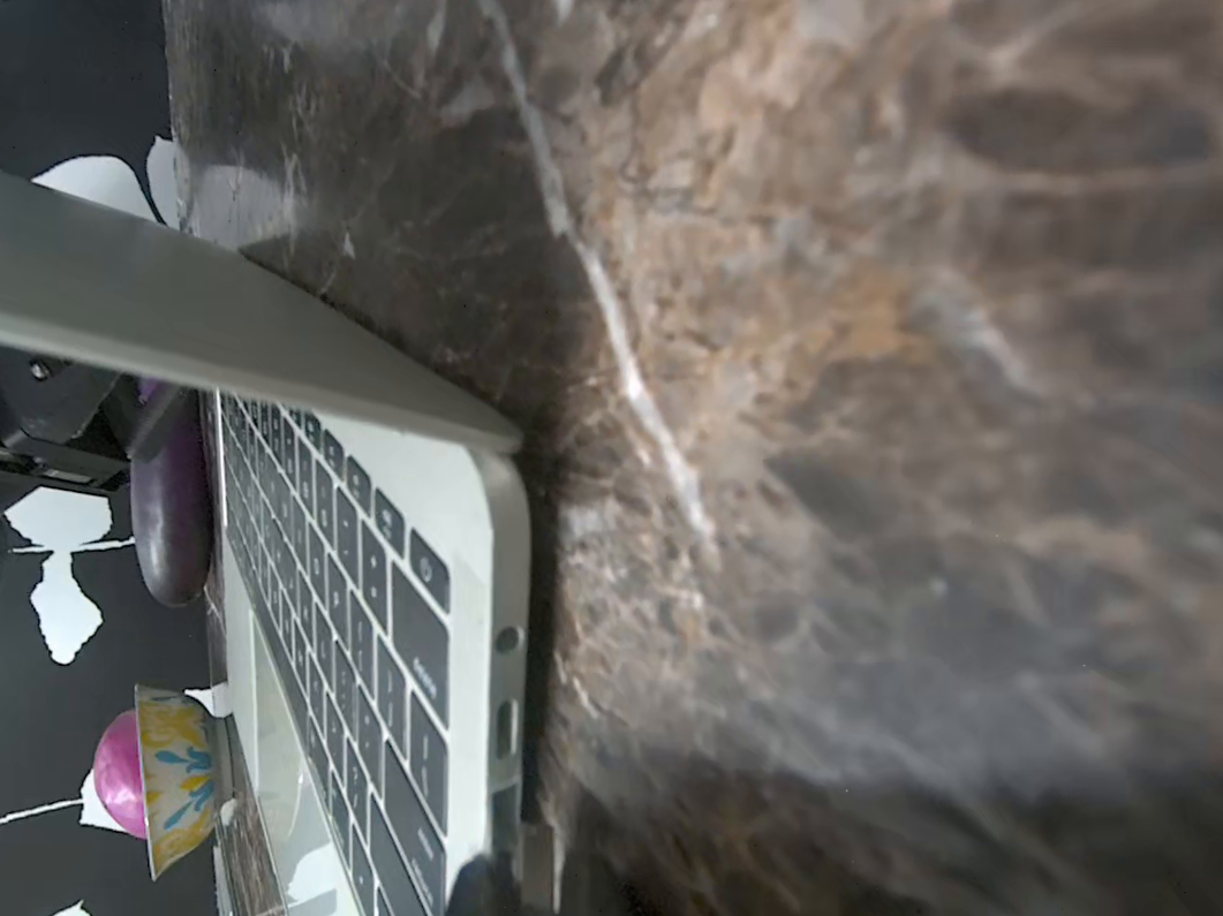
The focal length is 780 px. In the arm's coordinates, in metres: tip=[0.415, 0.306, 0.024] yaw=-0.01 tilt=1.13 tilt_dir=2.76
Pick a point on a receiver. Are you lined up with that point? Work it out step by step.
Receiver: at (540, 848)
Where the gripper would land if it went straight down: (595, 867)
Offset right in the picture: about -0.013 m
Offset up in the picture: about -0.005 m, after correcting for the viewing angle (in raw pixels, the point is above the landing spot)
Picture right, in the arm's axes = (cos(yaw), sin(yaw)) = (cos(-0.01), sin(-0.01)) = (1.000, -0.010)
Picture up, in the arm's axes = (-sin(yaw), cos(yaw)) = (0.010, 1.000)
Move = offset right * picture right + offset up * picture up = -0.013 * (1.000, -0.010) + (-0.005) * (0.010, 1.000) = (-0.013, -0.005) m
Goal = tip + move = (0.415, 0.306) + (-0.013, -0.005) = (0.402, 0.301) m
Distance to move = sqrt((-0.013)^2 + (-0.005)^2) = 0.014 m
Lined up (within 0.02 m)? 0.014 < 0.02, so yes
